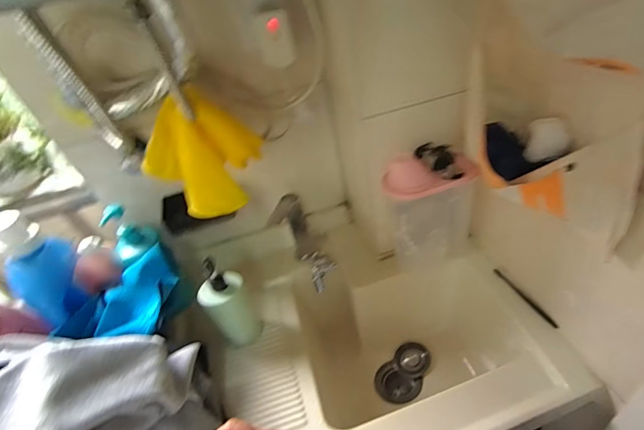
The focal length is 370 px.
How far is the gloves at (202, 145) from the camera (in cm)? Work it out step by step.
Endpoints: (151, 133), (247, 201)
Physical size ~ 17.5 cm
Apparent size = sqrt((247 - 151)**2 + (201 - 133)**2) = 118 px
Depth = focal length * physical size / apparent size = 370 * 17.5 / 118 = 54.9 cm
